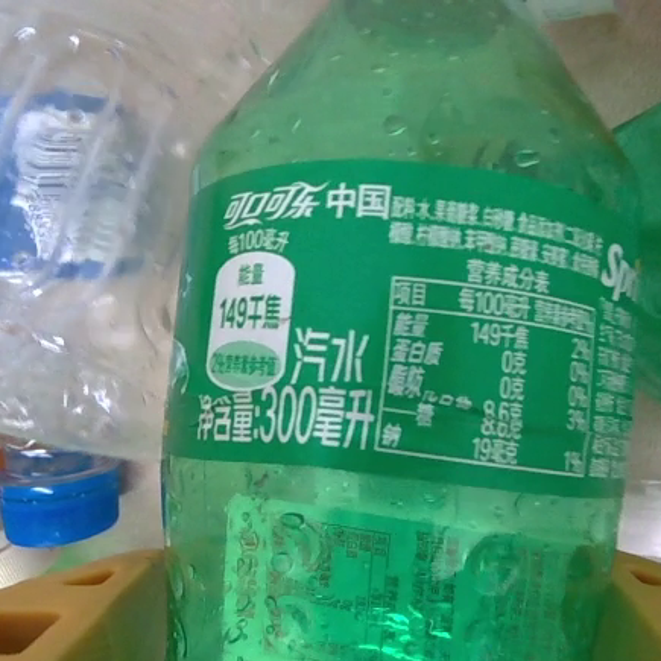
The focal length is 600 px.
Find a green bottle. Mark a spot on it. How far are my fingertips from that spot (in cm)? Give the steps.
Where the fingertips would meet: at (371, 576), depth ≈ 9.4 cm
Green bottle: at (398, 411), depth ≈ 5.8 cm
Ahead = object depth - fingertip depth = 5.8 - 9.4 = -3.6 cm
Right of the fingertips ≈ 0.2 cm
Down from the fingertips ≈ -2.9 cm
Distance = √(ahead² + right² + down²) = √((-3.6)² + 0.2² + (-2.9)²) = 4.6 cm
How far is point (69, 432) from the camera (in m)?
0.164
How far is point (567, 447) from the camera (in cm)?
6.3
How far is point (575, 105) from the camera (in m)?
0.068
